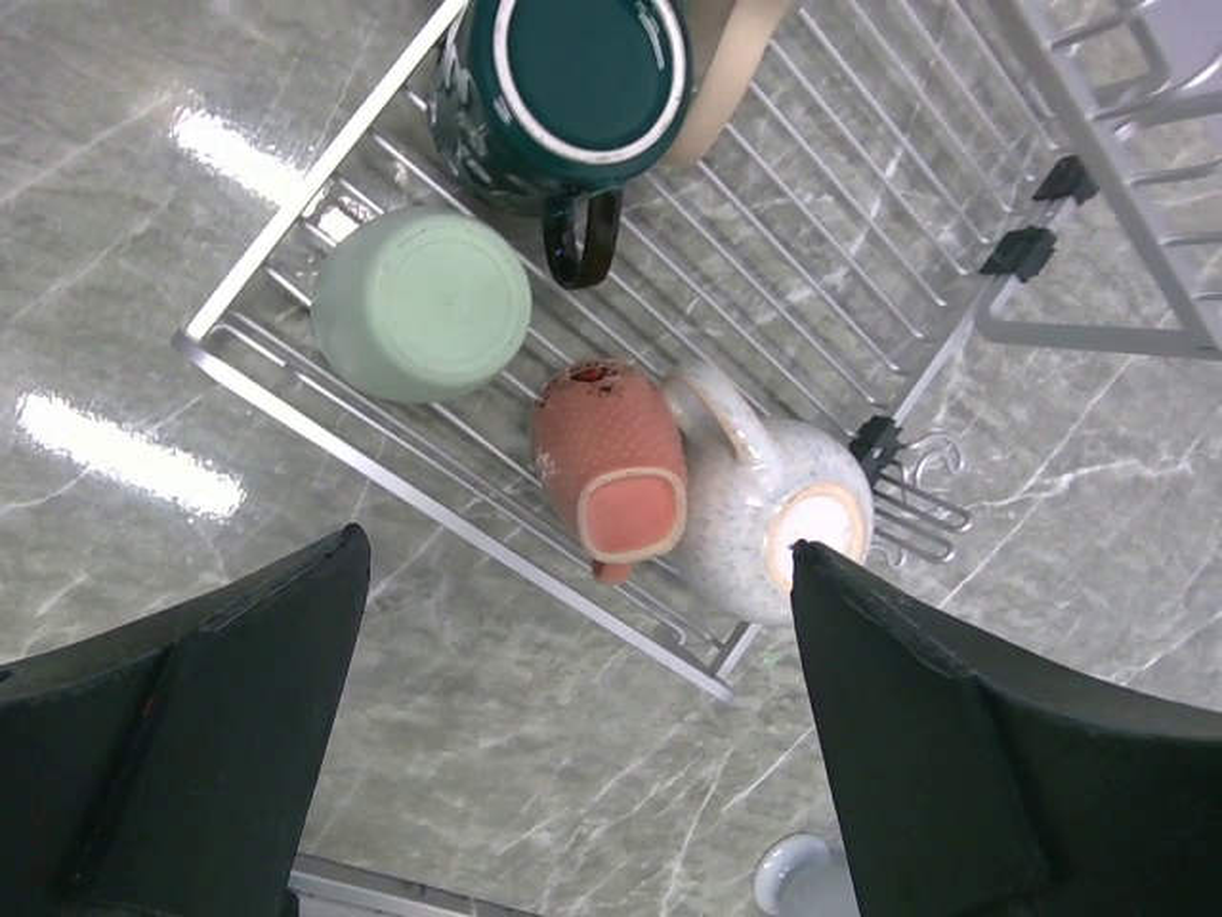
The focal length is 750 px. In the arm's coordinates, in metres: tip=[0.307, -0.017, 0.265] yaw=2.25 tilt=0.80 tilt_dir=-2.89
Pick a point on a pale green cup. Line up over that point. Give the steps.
Pale green cup: pixel (422, 308)
Spot straight below the gripper: (407, 417)
Error right in the image: about -0.015 m
Error up in the image: about 0.050 m
Image right, in the arm's axes = (cos(yaw), sin(yaw)) = (cos(2.25), sin(2.25)) = (-0.628, 0.778)
Image up, in the arm's axes = (-sin(yaw), cos(yaw)) = (-0.778, -0.628)
Move = error right * image right + error up * image up = -0.015 * (-0.628, 0.778) + 0.050 * (-0.778, -0.628) = (-0.029, -0.043) m
New position = tip + move = (0.307, -0.017) + (-0.029, -0.043) = (0.278, -0.060) m
Length of the move = sqrt((-0.029)^2 + (-0.043)^2) = 0.052 m
Already lined up (within 0.02 m)? 0.052 >= 0.02, so no
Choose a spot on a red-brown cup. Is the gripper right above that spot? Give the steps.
Red-brown cup: pixel (611, 469)
Spot straight below the gripper: (407, 417)
Error right in the image: about 0.058 m
Error up in the image: about -0.007 m
Image right, in the arm's axes = (cos(yaw), sin(yaw)) = (cos(2.25), sin(2.25)) = (-0.628, 0.778)
Image up, in the arm's axes = (-sin(yaw), cos(yaw)) = (-0.778, -0.628)
Move = error right * image right + error up * image up = 0.058 * (-0.628, 0.778) + (-0.007) * (-0.778, -0.628) = (-0.031, 0.050) m
New position = tip + move = (0.307, -0.017) + (-0.031, 0.050) = (0.276, 0.033) m
Length of the move = sqrt((-0.031)^2 + 0.050^2) = 0.059 m
Lined up (within 0.02 m)? 0.059 >= 0.02, so no
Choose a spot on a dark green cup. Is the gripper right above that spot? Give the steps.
Dark green cup: pixel (575, 86)
Spot straight below the gripper: (407, 417)
Error right in the image: about 0.042 m
Error up in the image: about 0.127 m
Image right, in the arm's axes = (cos(yaw), sin(yaw)) = (cos(2.25), sin(2.25)) = (-0.628, 0.778)
Image up, in the arm's axes = (-sin(yaw), cos(yaw)) = (-0.778, -0.628)
Move = error right * image right + error up * image up = 0.042 * (-0.628, 0.778) + 0.127 * (-0.778, -0.628) = (-0.125, -0.047) m
New position = tip + move = (0.307, -0.017) + (-0.125, -0.047) = (0.182, -0.064) m
Length of the move = sqrt((-0.125)^2 + (-0.047)^2) = 0.134 m
Lined up (within 0.02 m)? 0.134 >= 0.02, so no
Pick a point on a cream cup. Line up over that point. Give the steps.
Cream cup: pixel (774, 505)
Spot straight below the gripper: (407, 417)
Error right in the image: about 0.132 m
Error up in the image: about -0.027 m
Image right, in the arm's axes = (cos(yaw), sin(yaw)) = (cos(2.25), sin(2.25)) = (-0.628, 0.778)
Image up, in the arm's axes = (-sin(yaw), cos(yaw)) = (-0.778, -0.628)
Move = error right * image right + error up * image up = 0.132 * (-0.628, 0.778) + (-0.027) * (-0.778, -0.628) = (-0.062, 0.120) m
New position = tip + move = (0.307, -0.017) + (-0.062, 0.120) = (0.245, 0.103) m
Length of the move = sqrt((-0.062)^2 + 0.120^2) = 0.135 m
Already lined up (within 0.02 m)? 0.135 >= 0.02, so no
